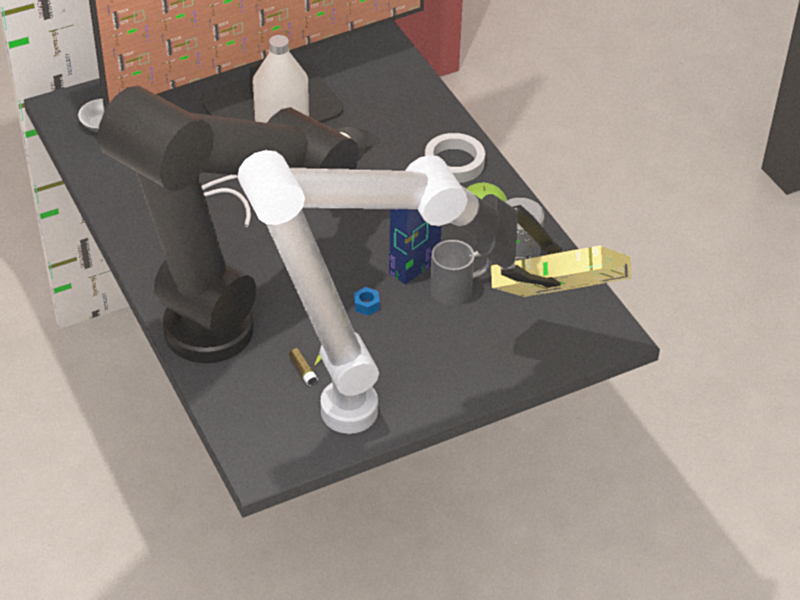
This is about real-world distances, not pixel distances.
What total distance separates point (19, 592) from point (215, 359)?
0.723 meters

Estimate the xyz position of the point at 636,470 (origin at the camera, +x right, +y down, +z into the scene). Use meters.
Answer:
(0.453, 0.326, 3.257)

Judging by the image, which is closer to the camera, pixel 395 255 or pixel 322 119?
pixel 395 255

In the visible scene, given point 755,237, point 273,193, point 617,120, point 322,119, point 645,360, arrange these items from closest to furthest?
point 273,193 < point 645,360 < point 322,119 < point 755,237 < point 617,120

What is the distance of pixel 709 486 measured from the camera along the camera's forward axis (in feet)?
10.608

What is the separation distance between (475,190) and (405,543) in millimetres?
719

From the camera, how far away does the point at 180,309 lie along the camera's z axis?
101.38 inches

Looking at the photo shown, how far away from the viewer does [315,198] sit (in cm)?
218.3

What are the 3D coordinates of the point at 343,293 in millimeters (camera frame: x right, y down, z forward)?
(-91, -10, 2734)

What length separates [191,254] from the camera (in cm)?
246.4

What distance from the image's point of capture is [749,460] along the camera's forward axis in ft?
10.758

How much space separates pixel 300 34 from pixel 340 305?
777 mm

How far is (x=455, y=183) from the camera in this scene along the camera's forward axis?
226.2 centimetres

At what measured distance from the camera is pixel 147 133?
2258 millimetres

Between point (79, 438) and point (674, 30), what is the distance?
6.089ft

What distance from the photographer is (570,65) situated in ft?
13.515

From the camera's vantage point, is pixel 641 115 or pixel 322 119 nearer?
pixel 322 119
